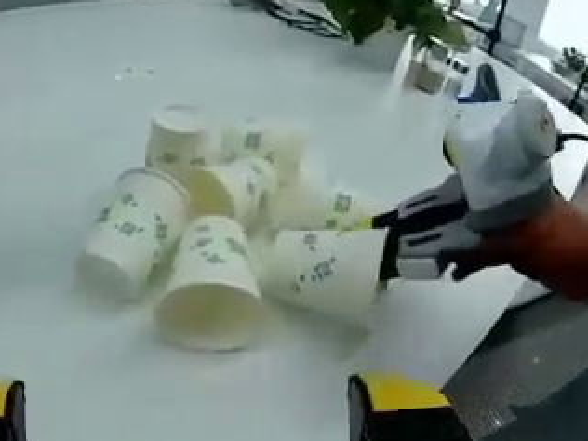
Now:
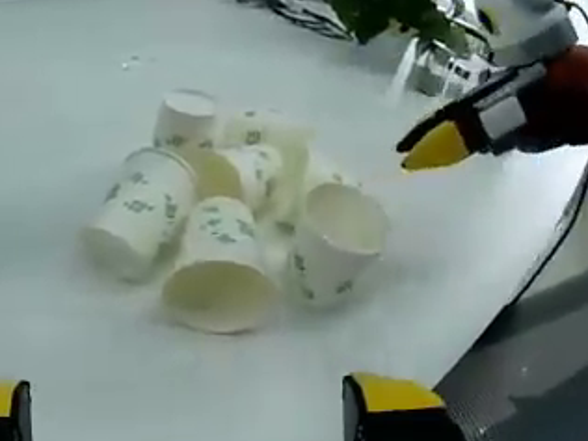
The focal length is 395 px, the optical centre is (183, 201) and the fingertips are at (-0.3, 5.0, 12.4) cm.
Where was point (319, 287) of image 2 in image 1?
[314, 300]
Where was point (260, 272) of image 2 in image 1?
[251, 292]
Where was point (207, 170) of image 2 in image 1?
[198, 188]
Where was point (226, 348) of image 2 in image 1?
[220, 366]
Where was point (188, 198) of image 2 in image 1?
[179, 217]
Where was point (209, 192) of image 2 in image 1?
[200, 211]
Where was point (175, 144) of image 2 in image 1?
[167, 161]
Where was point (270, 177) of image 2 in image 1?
[263, 191]
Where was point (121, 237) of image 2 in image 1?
[113, 260]
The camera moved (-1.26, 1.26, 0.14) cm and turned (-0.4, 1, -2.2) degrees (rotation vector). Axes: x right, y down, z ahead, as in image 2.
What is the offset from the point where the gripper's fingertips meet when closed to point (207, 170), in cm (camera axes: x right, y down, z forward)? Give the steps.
Match in image 1: (198, 188)
Lens distortion: small
Corrected for the turn = (198, 188) rotated by (0.4, -1, 2.2) degrees = (192, 186)
Parallax in y = 186 - 170 = 16 px
Pixels from centre = 186 - 201 = -15 px
Depth = (focal length * move down - pixels from centre * move ahead) / parallax = (395 * 1.26 - (-15) * 0.14) / 16 = (497.7 - (-2.1)) / 16 = 499.8 / 16 = 31.2 cm
Right of the camera = (x - centre x) * depth / focal length = (207 - 183) * 31.2 / 395 = 1.9 cm
Down from the camera = (y - centre y) * depth / focal length = (170 - 201) * 31.2 / 395 = -2.4 cm
From the fingertips = (right, down, depth) - fingertips = (1.9, -2.4, 31.2) - (-0.3, 5.0, 12.4) = (2.2, -7.4, 18.8) cm
Between the fingers? no
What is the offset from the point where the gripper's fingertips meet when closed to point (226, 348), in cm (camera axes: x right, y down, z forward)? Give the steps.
Match in image 1: (220, 366)
Lens distortion: small
Corrected for the turn = (220, 366) rotated by (0.4, -1, 2.2) degrees = (207, 364)
Parallax in x = 207 - 226 = -19 px
Pixels from centre = 207 - 183 = 24 px
Depth = (focal length * move right - pixels from centre * move ahead) / parallax = (395 * (-1.26) - 24 * 0.14) / (-19) = (-497.7 - 3.36) / (-19) = -501.06 / (-19) = 26.4 cm
Right of the camera: about 3.0 cm
Down from the camera: about 10.4 cm
From the fingertips = (right, down, depth) - fingertips = (3.0, 10.4, 26.4) - (-0.3, 5.0, 12.4) = (3.3, 5.4, 14.0) cm
Between the fingers? no
